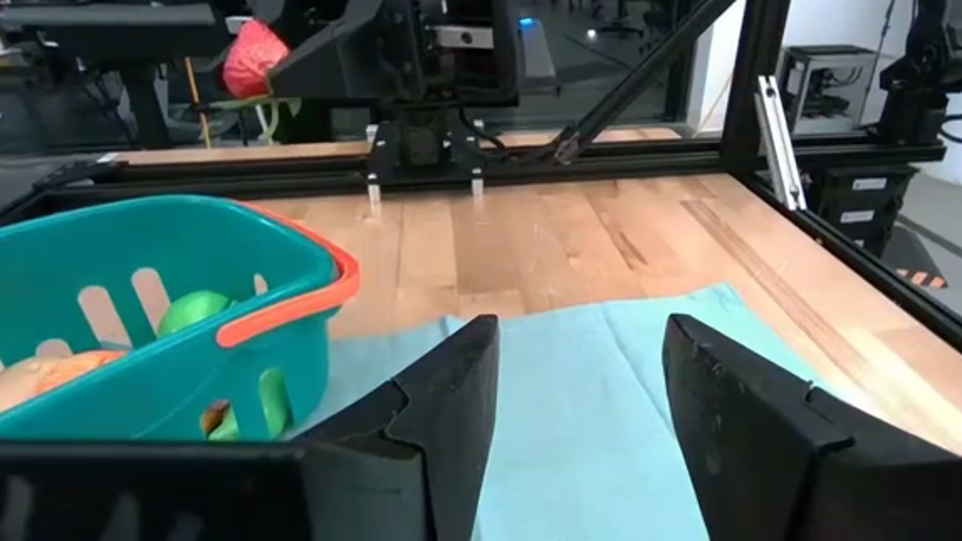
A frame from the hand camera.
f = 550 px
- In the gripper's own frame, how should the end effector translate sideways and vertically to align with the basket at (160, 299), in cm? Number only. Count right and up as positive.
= [-23.8, -8.7]
